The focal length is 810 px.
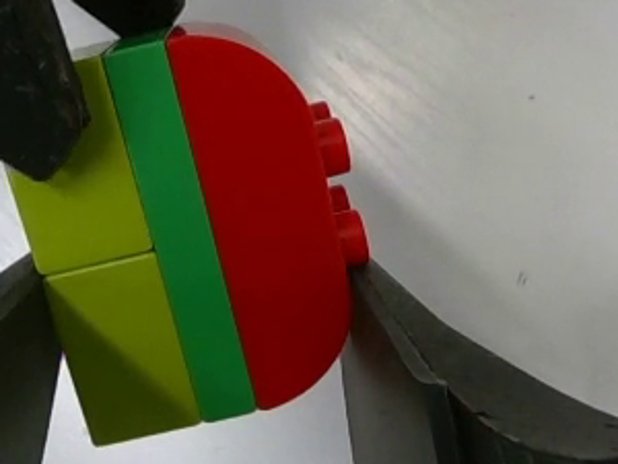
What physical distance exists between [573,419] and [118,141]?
7.4cm

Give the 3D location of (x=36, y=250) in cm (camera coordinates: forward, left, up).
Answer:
(12.5, 4.3, -0.3)

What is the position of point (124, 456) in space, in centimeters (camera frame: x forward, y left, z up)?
(27.2, 6.2, -7.5)

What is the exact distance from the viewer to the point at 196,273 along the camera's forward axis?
12.6cm

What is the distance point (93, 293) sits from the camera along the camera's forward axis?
0.126 m

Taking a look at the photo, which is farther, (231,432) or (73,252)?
(231,432)

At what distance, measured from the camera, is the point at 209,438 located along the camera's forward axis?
0.268 metres

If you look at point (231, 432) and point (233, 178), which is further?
point (231, 432)

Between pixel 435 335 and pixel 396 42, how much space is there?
0.545 ft

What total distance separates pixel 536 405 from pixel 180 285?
0.203ft

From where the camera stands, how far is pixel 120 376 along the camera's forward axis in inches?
5.16

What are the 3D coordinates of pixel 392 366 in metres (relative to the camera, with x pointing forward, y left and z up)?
(0.099, -0.010, -0.016)

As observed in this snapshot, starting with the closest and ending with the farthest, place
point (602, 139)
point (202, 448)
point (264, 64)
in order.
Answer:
1. point (264, 64)
2. point (602, 139)
3. point (202, 448)

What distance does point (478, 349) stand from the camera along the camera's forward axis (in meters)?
0.101

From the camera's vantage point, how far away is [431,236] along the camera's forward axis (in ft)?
0.838

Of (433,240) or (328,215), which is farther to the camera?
(433,240)

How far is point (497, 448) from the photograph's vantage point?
65 millimetres

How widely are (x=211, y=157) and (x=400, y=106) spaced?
14.2 centimetres

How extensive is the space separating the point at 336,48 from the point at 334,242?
140mm

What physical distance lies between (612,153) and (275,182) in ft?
0.514

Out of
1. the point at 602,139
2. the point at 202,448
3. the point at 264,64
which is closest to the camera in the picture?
the point at 264,64

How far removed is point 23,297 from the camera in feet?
0.382

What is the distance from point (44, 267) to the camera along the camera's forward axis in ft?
0.413
